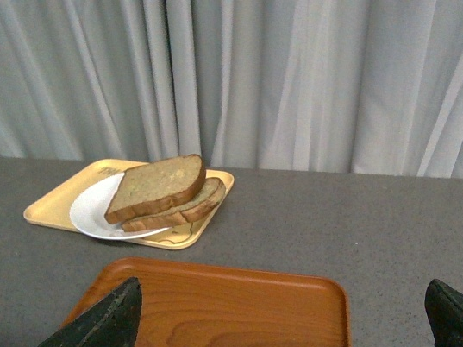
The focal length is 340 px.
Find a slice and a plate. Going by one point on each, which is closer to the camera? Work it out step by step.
Slice: pixel (154, 187), depth ~ 48.8 cm
Plate: pixel (87, 211), depth ~ 54.9 cm
Compare the depths: 48.8 < 54.9
Closer: slice
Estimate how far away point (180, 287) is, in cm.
43.0
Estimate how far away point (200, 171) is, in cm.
48.9
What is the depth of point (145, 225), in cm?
47.9
